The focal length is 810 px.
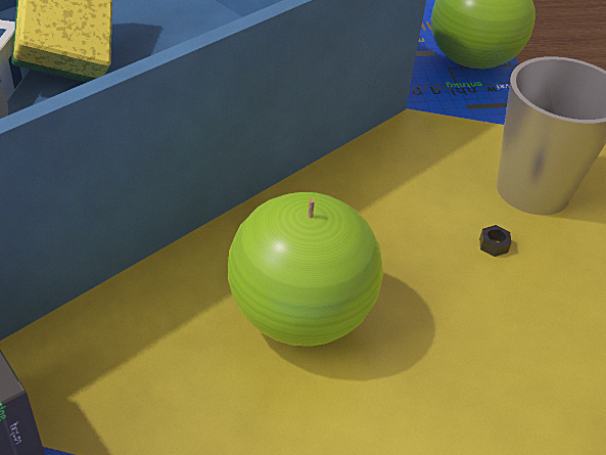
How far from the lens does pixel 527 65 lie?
482mm

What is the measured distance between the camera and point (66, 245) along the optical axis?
40.2 centimetres

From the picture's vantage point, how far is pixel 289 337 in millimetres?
387

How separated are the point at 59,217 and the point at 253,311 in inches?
4.13

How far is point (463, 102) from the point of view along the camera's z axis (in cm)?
58.5

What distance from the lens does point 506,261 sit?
0.472 m

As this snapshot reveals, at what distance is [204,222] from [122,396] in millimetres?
126

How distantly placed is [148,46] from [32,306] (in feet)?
0.877

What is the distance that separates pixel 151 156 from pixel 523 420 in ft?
0.739

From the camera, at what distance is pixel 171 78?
390 millimetres

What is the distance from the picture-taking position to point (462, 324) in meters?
0.435

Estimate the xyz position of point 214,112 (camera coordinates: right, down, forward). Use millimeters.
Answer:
(-47, -61, 427)

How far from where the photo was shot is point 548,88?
0.498 metres

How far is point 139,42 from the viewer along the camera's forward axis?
610 millimetres

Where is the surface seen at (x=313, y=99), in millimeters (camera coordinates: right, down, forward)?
(6, -77, 486)

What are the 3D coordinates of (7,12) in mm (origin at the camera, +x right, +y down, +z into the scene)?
(-234, -170, 629)
